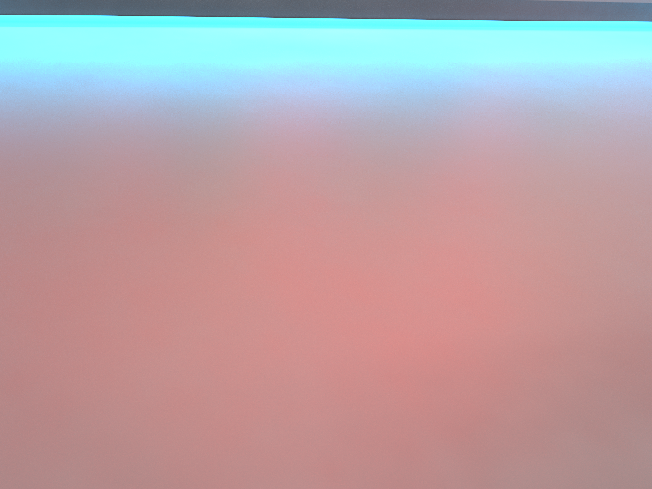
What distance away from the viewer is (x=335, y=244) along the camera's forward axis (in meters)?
1.01

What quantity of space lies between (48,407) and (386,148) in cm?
85

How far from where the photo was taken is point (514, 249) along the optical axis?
3.39ft

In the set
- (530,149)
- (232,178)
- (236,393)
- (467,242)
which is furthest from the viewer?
(530,149)

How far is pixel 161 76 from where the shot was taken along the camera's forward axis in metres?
1.75

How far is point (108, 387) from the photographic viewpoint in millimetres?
711

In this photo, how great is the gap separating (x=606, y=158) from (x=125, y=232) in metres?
0.90

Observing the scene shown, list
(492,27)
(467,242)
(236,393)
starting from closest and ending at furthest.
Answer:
1. (236,393)
2. (467,242)
3. (492,27)

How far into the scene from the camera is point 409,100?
169 centimetres

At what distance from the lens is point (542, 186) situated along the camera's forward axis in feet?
4.13

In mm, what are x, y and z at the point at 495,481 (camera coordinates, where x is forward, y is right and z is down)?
(626, 141, 197)

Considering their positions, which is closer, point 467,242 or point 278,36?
point 467,242

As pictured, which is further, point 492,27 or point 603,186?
point 492,27

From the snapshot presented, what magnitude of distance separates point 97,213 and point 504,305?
1.86 ft

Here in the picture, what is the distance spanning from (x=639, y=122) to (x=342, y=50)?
0.84m

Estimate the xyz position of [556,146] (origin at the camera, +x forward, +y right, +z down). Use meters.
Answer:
(1.46, 0.44, -0.19)

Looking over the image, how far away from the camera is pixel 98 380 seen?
2.36 ft

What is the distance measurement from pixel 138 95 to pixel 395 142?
56 cm

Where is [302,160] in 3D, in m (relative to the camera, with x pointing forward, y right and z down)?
(1.30, -0.04, -0.14)

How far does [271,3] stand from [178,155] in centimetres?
137

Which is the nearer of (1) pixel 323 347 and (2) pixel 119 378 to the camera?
(2) pixel 119 378

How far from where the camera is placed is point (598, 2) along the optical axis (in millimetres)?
2849

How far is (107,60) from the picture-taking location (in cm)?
186
